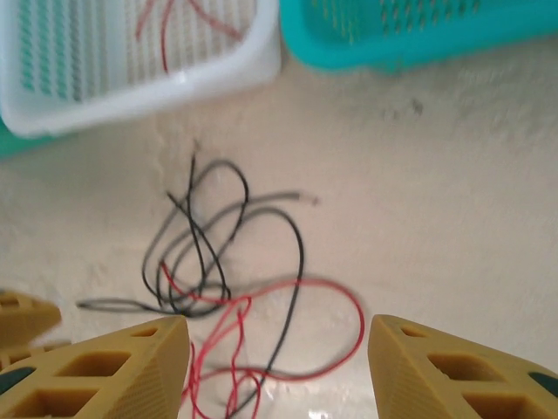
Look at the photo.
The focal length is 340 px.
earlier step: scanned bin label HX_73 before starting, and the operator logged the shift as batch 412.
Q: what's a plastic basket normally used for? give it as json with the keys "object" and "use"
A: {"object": "plastic basket", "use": "holding and organizing small items"}
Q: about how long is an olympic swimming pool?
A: 50 metres
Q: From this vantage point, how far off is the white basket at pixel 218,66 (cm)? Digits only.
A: 21
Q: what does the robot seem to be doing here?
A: it looks like it's sorting cables or cords into baskets.
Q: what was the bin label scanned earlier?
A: it was HX_73
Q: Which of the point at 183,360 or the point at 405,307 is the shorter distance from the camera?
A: point at 183,360
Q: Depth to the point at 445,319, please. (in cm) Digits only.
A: 25
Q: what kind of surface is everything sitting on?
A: it's all on a plain, pale beige surface.
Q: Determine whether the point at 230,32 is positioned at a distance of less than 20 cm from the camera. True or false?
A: False
